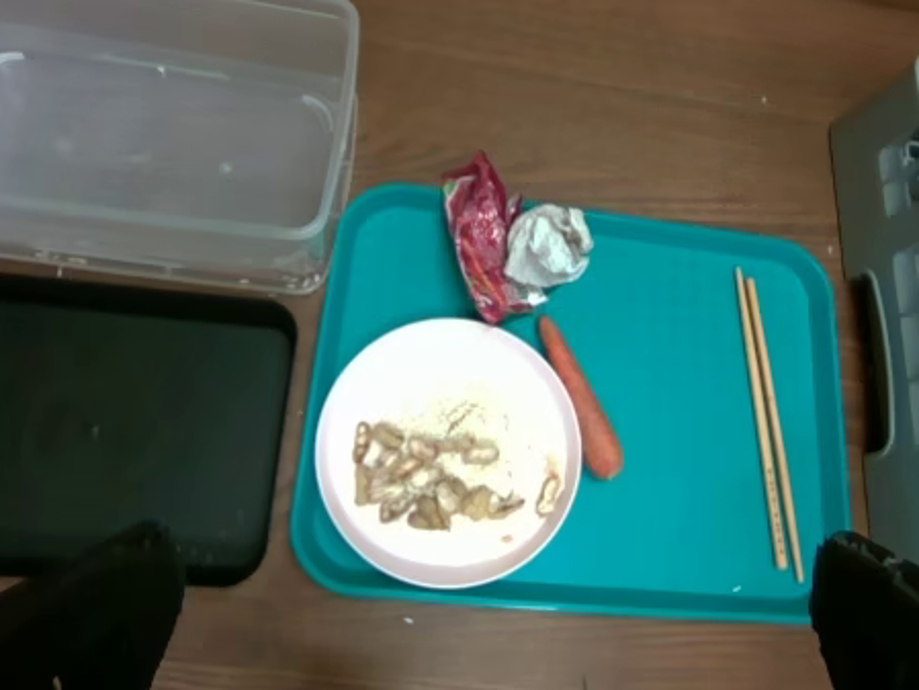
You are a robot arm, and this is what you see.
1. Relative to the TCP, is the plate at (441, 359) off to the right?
nope
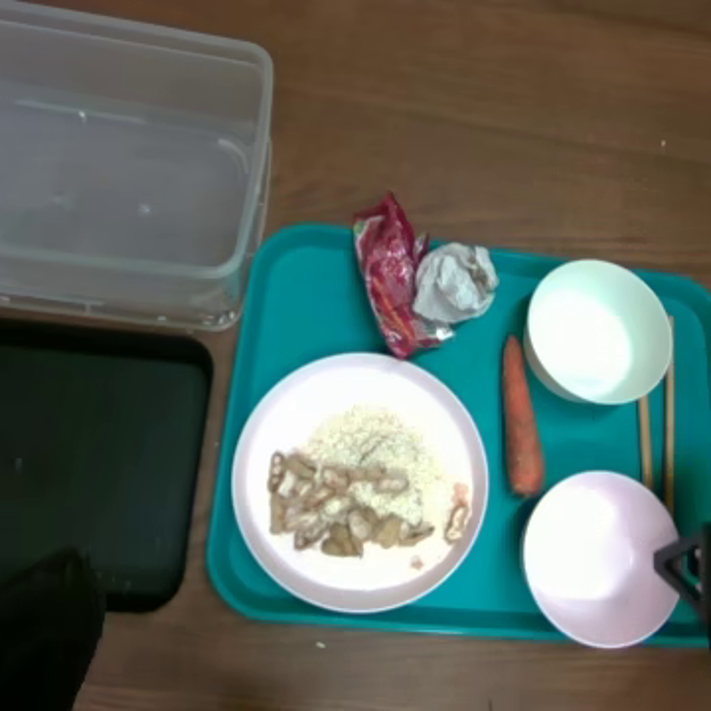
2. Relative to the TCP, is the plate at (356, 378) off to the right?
nope
